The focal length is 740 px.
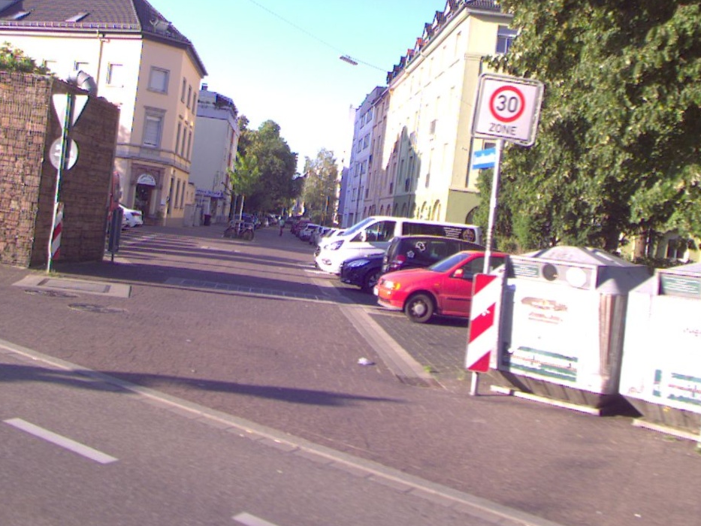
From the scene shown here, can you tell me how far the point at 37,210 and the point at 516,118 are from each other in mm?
9645

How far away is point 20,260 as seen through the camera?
13783mm

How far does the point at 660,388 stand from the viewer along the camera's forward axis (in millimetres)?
7085

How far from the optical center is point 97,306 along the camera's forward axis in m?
10.4

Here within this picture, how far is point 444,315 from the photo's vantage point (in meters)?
13.8

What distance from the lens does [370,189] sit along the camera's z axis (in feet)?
239

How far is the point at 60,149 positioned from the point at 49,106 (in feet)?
3.14

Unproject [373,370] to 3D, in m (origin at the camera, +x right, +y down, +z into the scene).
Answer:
(0.26, 1.23, 8.87)

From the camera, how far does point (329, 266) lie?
21.2 metres

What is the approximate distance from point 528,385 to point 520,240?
1281 cm

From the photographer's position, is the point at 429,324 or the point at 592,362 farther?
the point at 429,324

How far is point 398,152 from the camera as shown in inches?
2345

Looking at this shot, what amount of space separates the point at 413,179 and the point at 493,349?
44875 millimetres

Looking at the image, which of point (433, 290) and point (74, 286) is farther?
point (433, 290)

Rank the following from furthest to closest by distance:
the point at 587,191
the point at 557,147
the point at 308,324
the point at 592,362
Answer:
the point at 557,147, the point at 587,191, the point at 308,324, the point at 592,362

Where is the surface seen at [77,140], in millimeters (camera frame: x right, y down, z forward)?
(-5649, -2445, 15008)

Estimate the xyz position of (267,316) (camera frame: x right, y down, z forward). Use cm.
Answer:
(-137, 84, 1219)

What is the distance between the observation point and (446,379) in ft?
28.4

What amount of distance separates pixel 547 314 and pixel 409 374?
1998 millimetres

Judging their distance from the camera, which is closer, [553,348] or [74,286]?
[553,348]

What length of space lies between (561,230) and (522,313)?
11189 mm

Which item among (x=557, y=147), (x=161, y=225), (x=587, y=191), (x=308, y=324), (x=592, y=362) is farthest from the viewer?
(x=161, y=225)

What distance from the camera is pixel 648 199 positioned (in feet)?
41.6
